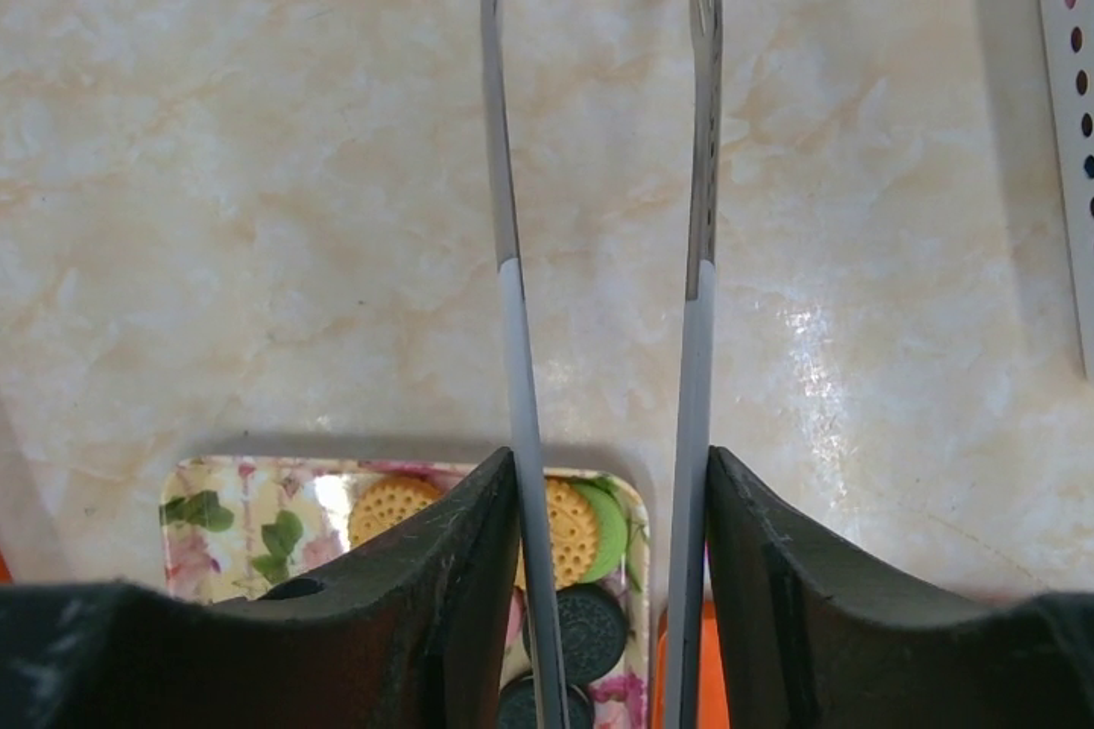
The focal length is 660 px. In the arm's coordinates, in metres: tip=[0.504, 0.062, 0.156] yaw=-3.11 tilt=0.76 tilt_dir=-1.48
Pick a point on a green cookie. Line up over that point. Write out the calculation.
Green cookie: at (611, 523)
Spot straight below the gripper: (637, 383)
Gap right in the image ≈ -0.011 m
Gap up in the image ≈ -0.058 m
Image right, in the arm's axes = (cos(yaw), sin(yaw)) = (cos(-3.11), sin(-3.11)) = (-1.000, -0.032)
Image up, in the arm's axes = (-sin(yaw), cos(yaw)) = (0.032, -1.000)
Move = gap right * image right + gap up * image up = -0.011 * (-1.000, -0.032) + (-0.058) * (0.032, -1.000) = (0.009, 0.058) m
New position = tip + move = (0.504, 0.062) + (0.009, 0.058) = (0.513, 0.120) m
Length of the move = sqrt(0.009^2 + 0.058^2) = 0.059 m
Lined up before the move (within 0.02 m)? 0.059 >= 0.02, so no
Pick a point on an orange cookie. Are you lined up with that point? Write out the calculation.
Orange cookie: at (397, 497)
Spot straight below the gripper: (637, 383)
Gap right in the image ≈ -0.102 m
Gap up in the image ≈ -0.048 m
Image right, in the arm's axes = (cos(yaw), sin(yaw)) = (cos(-3.11), sin(-3.11)) = (-1.000, -0.032)
Image up, in the arm's axes = (-sin(yaw), cos(yaw)) = (0.032, -1.000)
Move = gap right * image right + gap up * image up = -0.102 * (-1.000, -0.032) + (-0.048) * (0.032, -1.000) = (0.100, 0.051) m
New position = tip + move = (0.504, 0.062) + (0.100, 0.051) = (0.604, 0.113) m
Length of the move = sqrt(0.100^2 + 0.051^2) = 0.112 m
Lined up (within 0.02 m)? 0.112 >= 0.02, so no
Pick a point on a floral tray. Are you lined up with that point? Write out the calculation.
Floral tray: at (254, 512)
Spot straight below the gripper: (637, 383)
Gap right in the image ≈ -0.174 m
Gap up in the image ≈ -0.061 m
Image right, in the arm's axes = (cos(yaw), sin(yaw)) = (cos(-3.11), sin(-3.11)) = (-1.000, -0.032)
Image up, in the arm's axes = (-sin(yaw), cos(yaw)) = (0.032, -1.000)
Move = gap right * image right + gap up * image up = -0.174 * (-1.000, -0.032) + (-0.061) * (0.032, -1.000) = (0.172, 0.067) m
New position = tip + move = (0.504, 0.062) + (0.172, 0.067) = (0.676, 0.129) m
Length of the move = sqrt(0.172^2 + 0.067^2) = 0.185 m
Lined up (within 0.02 m)? 0.185 >= 0.02, so no
